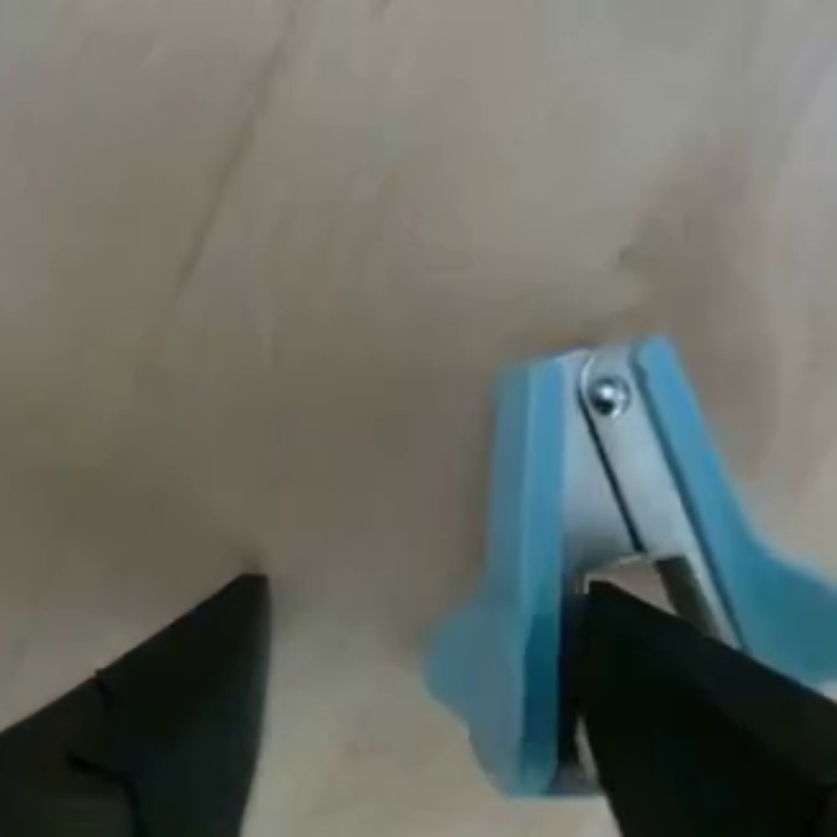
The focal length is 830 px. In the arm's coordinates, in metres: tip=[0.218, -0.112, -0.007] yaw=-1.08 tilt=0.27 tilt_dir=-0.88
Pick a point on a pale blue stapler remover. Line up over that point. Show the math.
Pale blue stapler remover: pixel (531, 526)
Spot straight below the gripper: (403, 595)
Error right in the picture ≈ 0.008 m
Error up in the picture ≈ 0.017 m
Picture right, in the arm's axes = (cos(yaw), sin(yaw)) = (cos(-1.08), sin(-1.08)) = (0.471, -0.882)
Picture up, in the arm's axes = (-sin(yaw), cos(yaw)) = (0.882, 0.471)
Move = error right × picture right + error up × picture up = 0.008 × (0.471, -0.882) + 0.017 × (0.882, 0.471) = (0.019, 0.001) m
Goal = tip + move = (0.218, -0.112) + (0.019, 0.001) = (0.237, -0.111) m
Distance to move = √(0.019² + 0.001²) = 0.019 m
Lined up already (within 0.02 m)? 0.019 < 0.02, so yes
